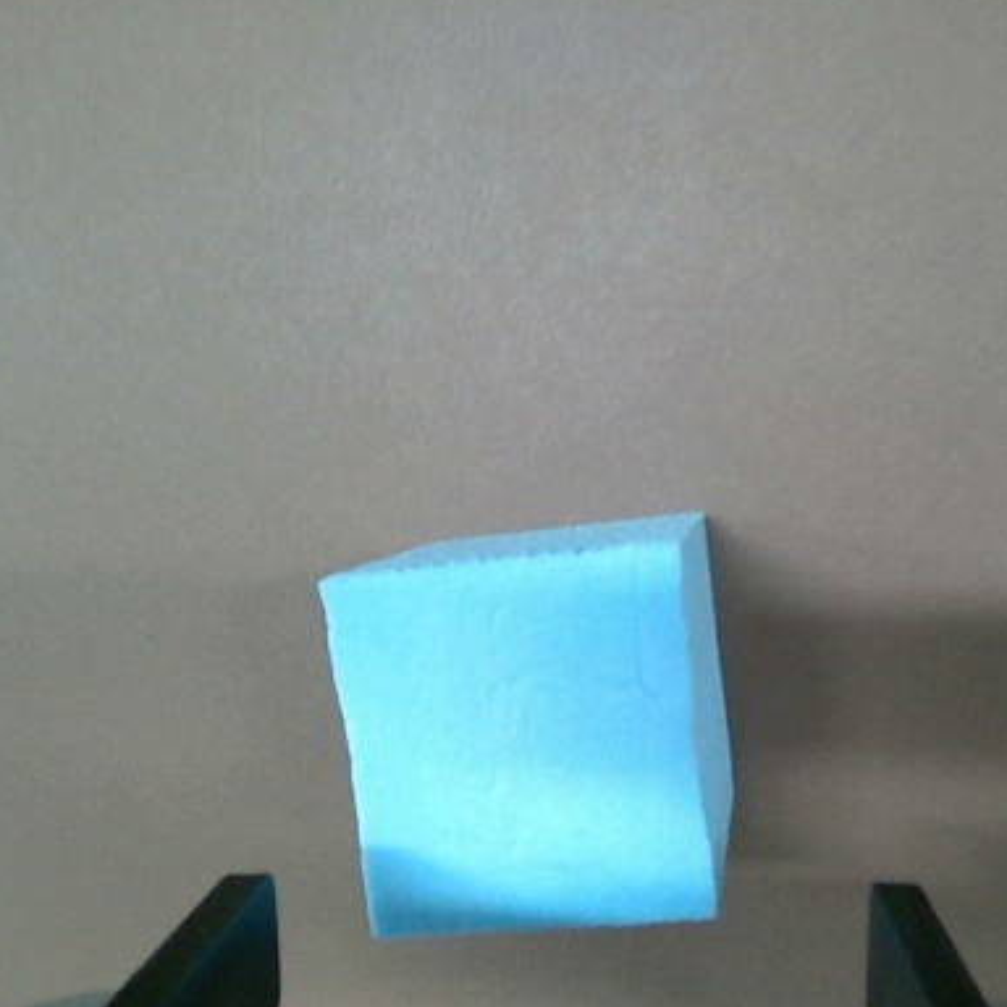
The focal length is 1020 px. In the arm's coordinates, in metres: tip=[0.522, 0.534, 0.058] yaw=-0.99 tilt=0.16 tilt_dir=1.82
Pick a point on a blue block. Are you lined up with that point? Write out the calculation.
Blue block: pixel (528, 680)
Where the gripper would land: (582, 903)
Offset right in the picture ≈ -0.008 m
Offset up in the picture ≈ 0.037 m
Picture right, in the arm's axes = (cos(yaw), sin(yaw)) = (cos(-0.99), sin(-0.99)) = (0.549, -0.836)
Picture up, in the arm's axes = (-sin(yaw), cos(yaw)) = (0.836, 0.549)
Move = offset right × picture right + offset up × picture up = -0.008 × (0.549, -0.836) + 0.037 × (0.836, 0.549) = (0.027, 0.027) m
New position = tip + move = (0.522, 0.534) + (0.027, 0.027) = (0.549, 0.561) m
Distance to move = √(0.027² + 0.027²) = 0.038 m
Lined up (within 0.02 m)? 0.038 ≥ 0.02, so no
